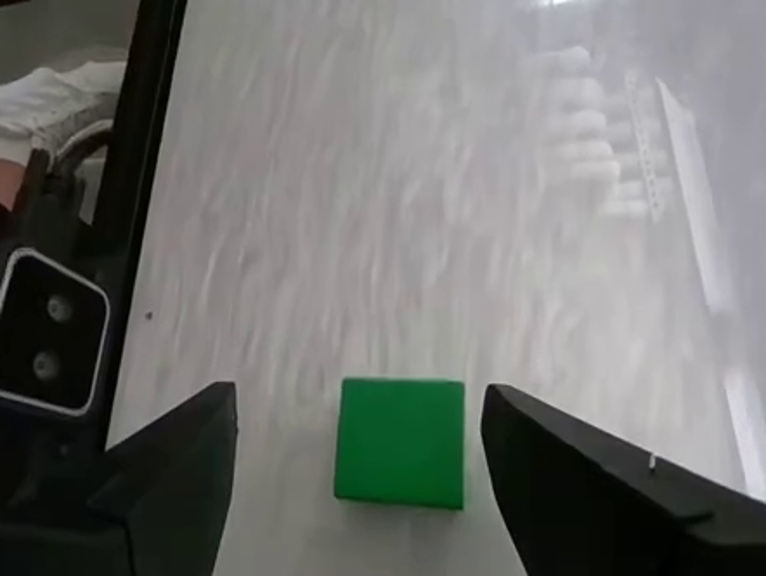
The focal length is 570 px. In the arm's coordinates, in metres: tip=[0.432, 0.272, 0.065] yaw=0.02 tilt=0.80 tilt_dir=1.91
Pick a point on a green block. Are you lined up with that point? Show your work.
Green block: at (401, 441)
Going straight down, the gripper lands at: (391, 437)
Gap right in the image ≈ 0.002 m
Gap up in the image ≈ -0.001 m
Image right, in the arm's axes = (cos(yaw), sin(yaw)) = (cos(0.02), sin(0.02)) = (1.000, 0.020)
Image up, in the arm's axes = (-sin(yaw), cos(yaw)) = (-0.020, 1.000)
Move = gap right × image right + gap up × image up = 0.002 × (1.000, 0.020) + (-0.001) × (-0.020, 1.000) = (0.002, -0.001) m
Target = tip + move = (0.432, 0.272) + (0.002, -0.001) = (0.434, 0.271) m
Distance to move = √(0.002² + (-0.001)²) = 0.002 m
Lined up (within 0.02 m)? 0.002 < 0.02, so yes
